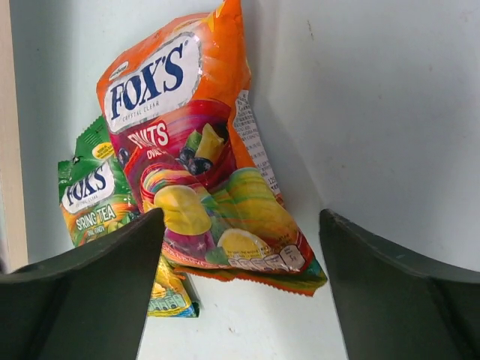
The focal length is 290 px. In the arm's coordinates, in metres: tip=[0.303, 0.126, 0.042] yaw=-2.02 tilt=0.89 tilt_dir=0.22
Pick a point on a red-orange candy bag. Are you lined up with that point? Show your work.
Red-orange candy bag: pixel (172, 94)
Spot straight below the gripper: (240, 214)
Gap right in the picture ≈ -0.022 m
Gap up in the picture ≈ 0.059 m
Picture right, in the arm's axes = (cos(yaw), sin(yaw)) = (cos(-2.02), sin(-2.02)) = (-0.434, -0.901)
Picture up, in the arm's axes = (-sin(yaw), cos(yaw)) = (0.901, -0.434)
Move = gap right × picture right + gap up × picture up = -0.022 × (-0.434, -0.901) + 0.059 × (0.901, -0.434) = (0.063, -0.006) m
New position = tip + move = (0.303, 0.126) + (0.063, -0.006) = (0.366, 0.120) m
Length of the move = √(0.063² + (-0.006)²) = 0.063 m
Lined up (within 0.02 m)? 0.063 ≥ 0.02, so no
